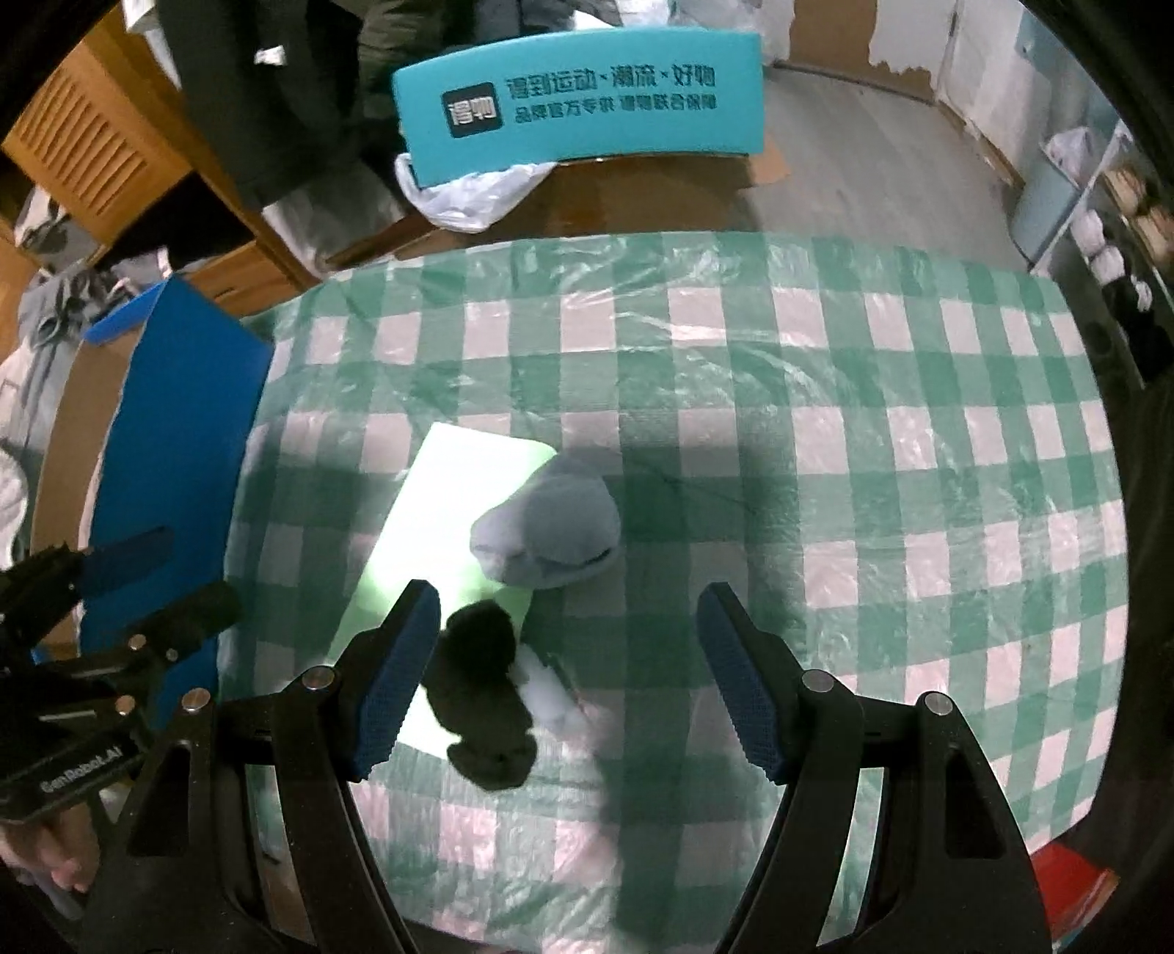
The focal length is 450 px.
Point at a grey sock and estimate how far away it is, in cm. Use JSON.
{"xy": [556, 531], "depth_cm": 17.2}
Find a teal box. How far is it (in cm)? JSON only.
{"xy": [548, 97], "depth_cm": 30.0}
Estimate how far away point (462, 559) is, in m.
0.22
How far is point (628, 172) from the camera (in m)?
0.38
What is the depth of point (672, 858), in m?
0.15
